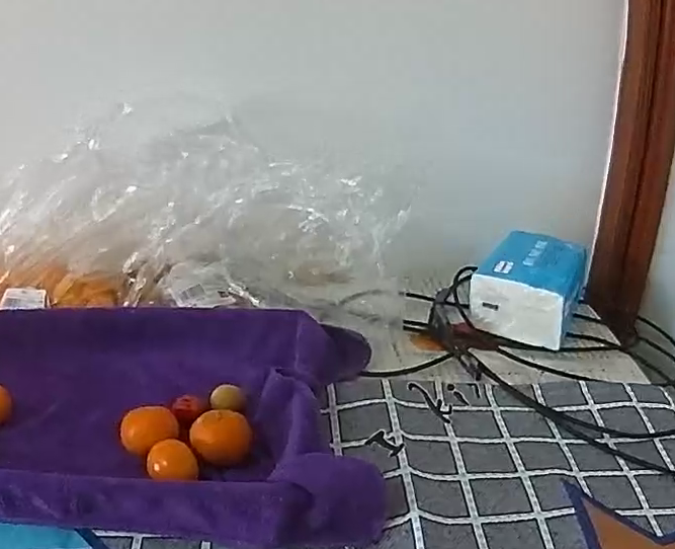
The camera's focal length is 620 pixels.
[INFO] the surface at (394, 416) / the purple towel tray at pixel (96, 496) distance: 21.3 centimetres
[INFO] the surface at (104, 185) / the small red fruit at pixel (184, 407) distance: 27.2 centimetres
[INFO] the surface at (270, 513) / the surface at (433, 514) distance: 10.1 centimetres
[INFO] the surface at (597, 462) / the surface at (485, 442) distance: 8.6 centimetres
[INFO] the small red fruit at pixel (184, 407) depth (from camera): 41.9 centimetres
